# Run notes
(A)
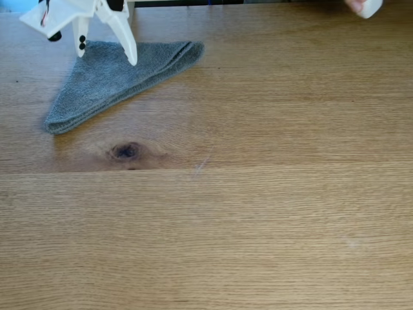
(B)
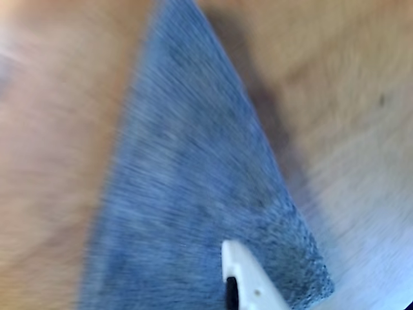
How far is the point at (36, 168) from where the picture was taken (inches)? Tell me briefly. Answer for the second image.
The distance from the camera to the point at (36, 168) is 5.9 inches.

